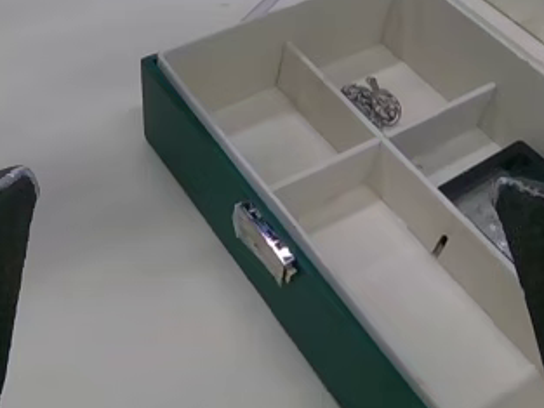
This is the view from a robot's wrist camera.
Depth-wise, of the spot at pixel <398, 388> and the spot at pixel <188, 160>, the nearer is the spot at pixel <398, 388>.
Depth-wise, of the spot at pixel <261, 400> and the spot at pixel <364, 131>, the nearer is the spot at pixel <261, 400>.
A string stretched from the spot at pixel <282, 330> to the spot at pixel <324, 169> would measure 0.074 metres.
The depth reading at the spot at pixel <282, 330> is 0.302 metres.
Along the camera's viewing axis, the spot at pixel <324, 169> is 0.315 metres out.
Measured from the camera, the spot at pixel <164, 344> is 0.292 metres away.
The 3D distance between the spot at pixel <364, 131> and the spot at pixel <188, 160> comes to 0.088 metres.
